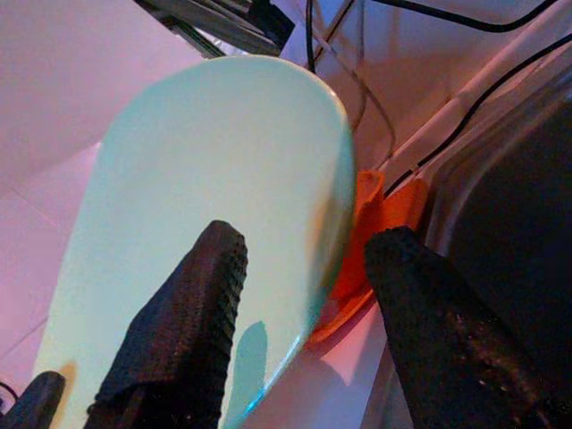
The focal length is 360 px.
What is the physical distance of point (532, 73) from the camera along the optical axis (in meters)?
0.347

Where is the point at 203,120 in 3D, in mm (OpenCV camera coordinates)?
(-48, -52, 206)

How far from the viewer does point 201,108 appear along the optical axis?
0.208 m

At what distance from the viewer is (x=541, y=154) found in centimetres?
30.0

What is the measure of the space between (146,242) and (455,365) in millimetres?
191

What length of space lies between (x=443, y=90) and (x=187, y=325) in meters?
0.432

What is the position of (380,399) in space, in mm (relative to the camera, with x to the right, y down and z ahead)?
(57, 114, 215)

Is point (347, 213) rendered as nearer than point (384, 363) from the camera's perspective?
Yes

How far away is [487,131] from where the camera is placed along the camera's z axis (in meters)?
0.348

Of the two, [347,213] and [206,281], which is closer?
[206,281]

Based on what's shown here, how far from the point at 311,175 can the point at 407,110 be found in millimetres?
352

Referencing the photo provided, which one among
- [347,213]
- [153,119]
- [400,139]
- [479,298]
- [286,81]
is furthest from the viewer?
[400,139]

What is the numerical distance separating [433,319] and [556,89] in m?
0.324

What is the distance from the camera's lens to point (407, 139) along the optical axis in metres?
0.465

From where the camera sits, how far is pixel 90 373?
0.201 m

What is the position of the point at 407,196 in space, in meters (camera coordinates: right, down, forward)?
(0.126, -0.015, 0.368)

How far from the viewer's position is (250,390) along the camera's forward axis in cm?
12.2

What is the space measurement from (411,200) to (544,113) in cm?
12.9

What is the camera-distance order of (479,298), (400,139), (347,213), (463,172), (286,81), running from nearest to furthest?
(479,298), (347,213), (286,81), (463,172), (400,139)

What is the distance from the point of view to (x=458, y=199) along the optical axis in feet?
1.051

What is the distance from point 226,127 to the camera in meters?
0.192

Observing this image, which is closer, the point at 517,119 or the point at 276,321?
the point at 276,321

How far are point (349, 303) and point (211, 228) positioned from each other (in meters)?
0.270
